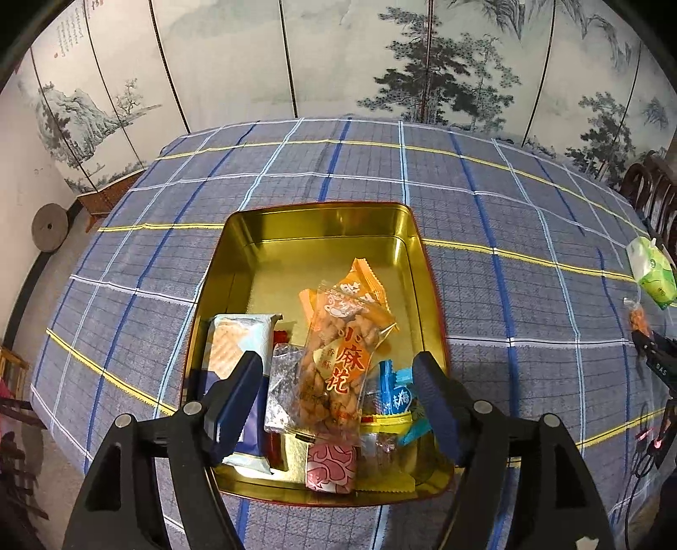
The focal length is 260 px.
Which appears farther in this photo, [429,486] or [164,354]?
[164,354]

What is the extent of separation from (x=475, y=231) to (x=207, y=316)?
29.7 cm

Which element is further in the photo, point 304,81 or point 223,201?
point 304,81

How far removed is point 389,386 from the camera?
16.9 cm

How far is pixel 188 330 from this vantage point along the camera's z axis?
22.6 cm

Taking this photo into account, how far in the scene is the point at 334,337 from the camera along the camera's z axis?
0.160 metres

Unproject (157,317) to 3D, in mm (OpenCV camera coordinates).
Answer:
(-196, 33, 233)

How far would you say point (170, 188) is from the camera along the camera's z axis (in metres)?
0.369

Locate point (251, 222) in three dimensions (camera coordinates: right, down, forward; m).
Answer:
(-0.087, -0.065, 0.248)

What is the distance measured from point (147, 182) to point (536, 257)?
679 mm

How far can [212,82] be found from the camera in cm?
70.8

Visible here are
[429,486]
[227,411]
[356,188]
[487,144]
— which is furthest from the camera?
[487,144]

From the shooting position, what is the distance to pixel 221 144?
0.441 m

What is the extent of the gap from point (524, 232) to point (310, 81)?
3.010 ft

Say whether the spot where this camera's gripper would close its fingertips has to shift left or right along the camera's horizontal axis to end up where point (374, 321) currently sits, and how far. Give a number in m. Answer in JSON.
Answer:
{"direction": "right", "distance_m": 0.026}

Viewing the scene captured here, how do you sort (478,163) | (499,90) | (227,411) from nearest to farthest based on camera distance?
(227,411), (478,163), (499,90)

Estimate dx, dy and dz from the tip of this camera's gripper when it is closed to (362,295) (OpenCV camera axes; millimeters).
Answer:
(18, -29, 54)

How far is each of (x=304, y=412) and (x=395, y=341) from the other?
0.102 metres

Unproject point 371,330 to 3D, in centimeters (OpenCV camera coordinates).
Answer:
(2.3, 2.9, 17.0)

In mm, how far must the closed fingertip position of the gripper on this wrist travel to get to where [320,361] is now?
25

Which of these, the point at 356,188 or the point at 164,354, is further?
the point at 356,188

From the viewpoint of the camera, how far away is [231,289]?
235mm

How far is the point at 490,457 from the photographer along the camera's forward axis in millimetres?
50

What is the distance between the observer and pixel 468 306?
224 millimetres

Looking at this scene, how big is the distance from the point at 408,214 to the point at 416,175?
0.512 feet

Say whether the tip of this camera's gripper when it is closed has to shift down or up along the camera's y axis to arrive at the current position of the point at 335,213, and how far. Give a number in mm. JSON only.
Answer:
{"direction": "up", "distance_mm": 105}

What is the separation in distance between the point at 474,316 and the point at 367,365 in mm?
129
